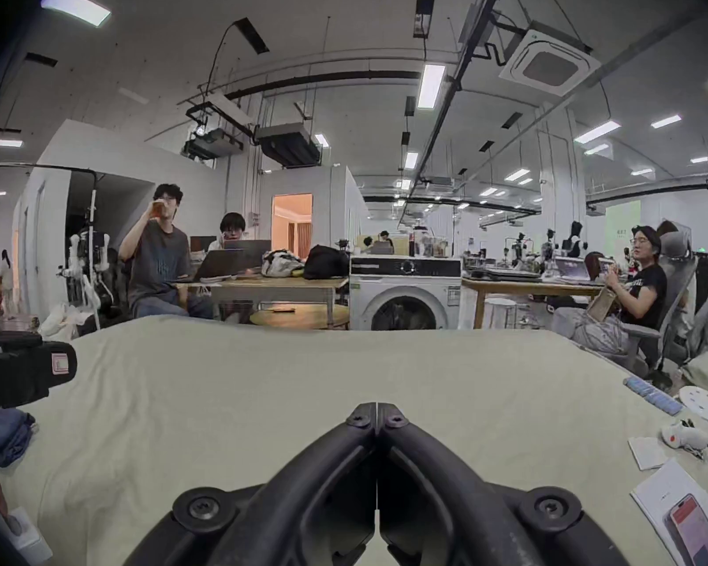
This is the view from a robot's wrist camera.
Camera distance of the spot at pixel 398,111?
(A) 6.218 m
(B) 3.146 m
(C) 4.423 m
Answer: (A)
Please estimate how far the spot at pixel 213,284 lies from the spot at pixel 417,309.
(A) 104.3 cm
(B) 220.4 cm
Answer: (A)
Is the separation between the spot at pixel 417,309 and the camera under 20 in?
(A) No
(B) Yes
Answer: (A)
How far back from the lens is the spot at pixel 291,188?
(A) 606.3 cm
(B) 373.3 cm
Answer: (A)
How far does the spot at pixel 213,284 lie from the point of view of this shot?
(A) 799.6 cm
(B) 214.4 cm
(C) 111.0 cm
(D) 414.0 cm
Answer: (C)
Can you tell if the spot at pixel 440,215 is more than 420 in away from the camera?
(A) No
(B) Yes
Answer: (A)
